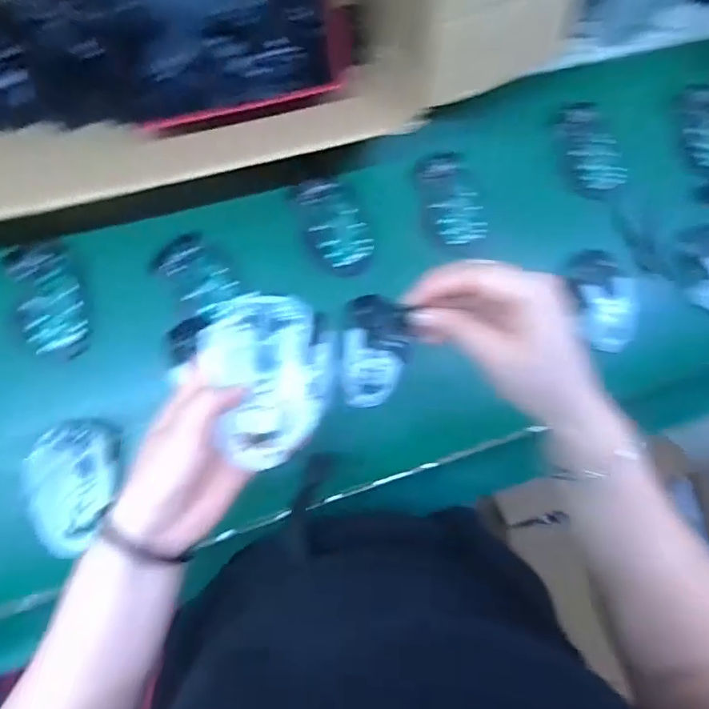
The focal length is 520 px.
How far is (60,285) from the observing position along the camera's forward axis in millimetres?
511

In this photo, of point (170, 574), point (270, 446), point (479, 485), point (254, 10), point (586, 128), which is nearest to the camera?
point (170, 574)

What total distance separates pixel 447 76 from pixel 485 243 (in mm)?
189

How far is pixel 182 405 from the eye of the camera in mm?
319

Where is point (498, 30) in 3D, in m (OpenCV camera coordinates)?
(0.151, -0.338, 0.541)

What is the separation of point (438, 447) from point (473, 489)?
0.06m

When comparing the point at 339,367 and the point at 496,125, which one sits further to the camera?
the point at 496,125

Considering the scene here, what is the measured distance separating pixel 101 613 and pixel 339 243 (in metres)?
0.40

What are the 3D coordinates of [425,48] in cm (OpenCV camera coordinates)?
(7.7, -33.2, 56.0)

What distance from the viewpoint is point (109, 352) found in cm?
52.0

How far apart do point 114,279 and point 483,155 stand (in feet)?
1.40

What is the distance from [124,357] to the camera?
1.711 feet

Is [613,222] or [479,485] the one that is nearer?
[479,485]

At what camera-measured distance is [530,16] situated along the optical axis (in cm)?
52.6

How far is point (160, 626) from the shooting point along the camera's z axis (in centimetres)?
30.8

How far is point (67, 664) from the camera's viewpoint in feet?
0.93

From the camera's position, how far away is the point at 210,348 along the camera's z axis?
345mm

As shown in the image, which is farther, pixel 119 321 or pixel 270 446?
pixel 119 321

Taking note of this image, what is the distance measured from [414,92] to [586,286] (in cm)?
29.0

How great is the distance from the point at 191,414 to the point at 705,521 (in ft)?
4.43

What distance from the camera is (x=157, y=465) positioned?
310 millimetres

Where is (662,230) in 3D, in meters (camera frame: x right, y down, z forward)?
(0.379, -0.153, 0.635)

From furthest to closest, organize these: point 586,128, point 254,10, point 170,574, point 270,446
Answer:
point 586,128 > point 254,10 > point 270,446 > point 170,574
